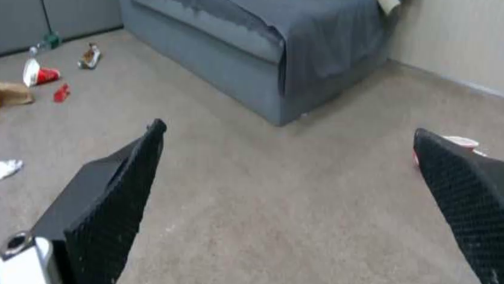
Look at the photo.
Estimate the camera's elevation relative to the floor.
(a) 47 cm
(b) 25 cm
a

